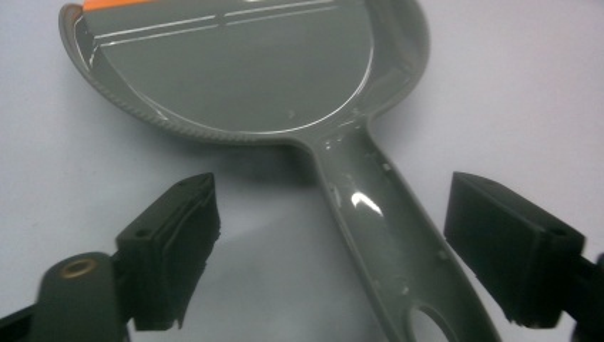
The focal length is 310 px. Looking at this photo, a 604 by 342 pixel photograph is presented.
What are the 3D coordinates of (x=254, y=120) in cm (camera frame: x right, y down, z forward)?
(-2.4, -2.6, 15.6)

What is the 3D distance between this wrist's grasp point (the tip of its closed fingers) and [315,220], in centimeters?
2.8

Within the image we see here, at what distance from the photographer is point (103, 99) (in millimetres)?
155

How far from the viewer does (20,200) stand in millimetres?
129

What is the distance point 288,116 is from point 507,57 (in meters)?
0.158

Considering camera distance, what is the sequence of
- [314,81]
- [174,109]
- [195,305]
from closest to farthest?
[195,305], [174,109], [314,81]

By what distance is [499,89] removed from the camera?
18.9 cm

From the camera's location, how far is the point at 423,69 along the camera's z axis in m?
0.186

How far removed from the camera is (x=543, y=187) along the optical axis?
15.8 centimetres

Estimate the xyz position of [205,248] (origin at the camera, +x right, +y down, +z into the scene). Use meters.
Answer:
(-0.027, 0.021, 0.086)

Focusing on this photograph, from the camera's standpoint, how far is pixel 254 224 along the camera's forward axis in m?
0.133

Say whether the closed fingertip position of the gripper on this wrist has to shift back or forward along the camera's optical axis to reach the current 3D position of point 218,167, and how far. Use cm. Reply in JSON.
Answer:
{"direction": "forward", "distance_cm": 3.0}

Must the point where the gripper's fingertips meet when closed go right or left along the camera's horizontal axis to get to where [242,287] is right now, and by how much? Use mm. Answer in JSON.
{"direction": "left", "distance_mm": 33}

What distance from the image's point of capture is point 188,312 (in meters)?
0.115

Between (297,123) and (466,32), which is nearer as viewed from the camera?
(297,123)

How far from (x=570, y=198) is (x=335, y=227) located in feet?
0.408

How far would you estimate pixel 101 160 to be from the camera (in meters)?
0.140

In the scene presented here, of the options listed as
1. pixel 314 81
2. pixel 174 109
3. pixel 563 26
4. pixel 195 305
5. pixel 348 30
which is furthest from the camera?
pixel 563 26

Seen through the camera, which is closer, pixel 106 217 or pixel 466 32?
pixel 106 217

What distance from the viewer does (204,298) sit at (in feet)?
0.388

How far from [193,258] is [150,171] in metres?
0.078

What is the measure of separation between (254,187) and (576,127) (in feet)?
0.623

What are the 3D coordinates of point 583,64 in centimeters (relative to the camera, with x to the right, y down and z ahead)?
(19.0, -7.2, 20.8)

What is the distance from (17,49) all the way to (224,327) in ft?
0.598

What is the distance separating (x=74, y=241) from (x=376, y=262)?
117 mm

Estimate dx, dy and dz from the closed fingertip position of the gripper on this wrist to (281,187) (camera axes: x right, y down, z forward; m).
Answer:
(-0.019, 0.000, 0.030)

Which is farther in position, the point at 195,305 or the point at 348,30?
the point at 348,30
